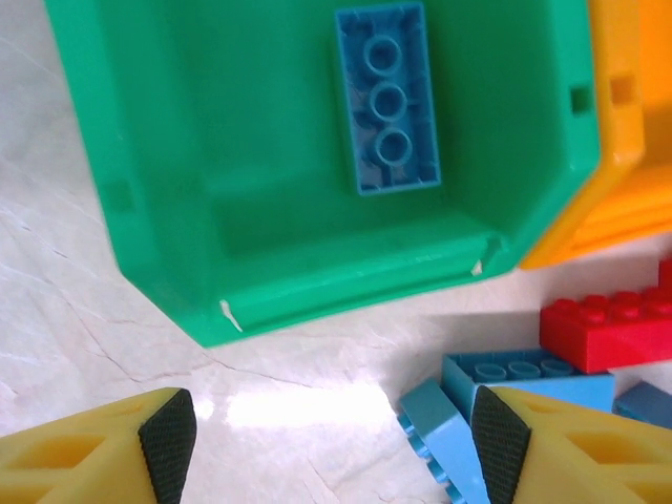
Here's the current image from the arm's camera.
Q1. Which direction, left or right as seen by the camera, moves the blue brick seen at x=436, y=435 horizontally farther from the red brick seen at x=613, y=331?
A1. Left.

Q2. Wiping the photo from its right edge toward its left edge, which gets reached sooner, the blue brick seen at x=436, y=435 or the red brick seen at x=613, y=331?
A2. The red brick.

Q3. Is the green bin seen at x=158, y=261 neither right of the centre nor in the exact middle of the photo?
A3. Yes.

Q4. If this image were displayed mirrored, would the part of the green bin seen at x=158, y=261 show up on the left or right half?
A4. Right.

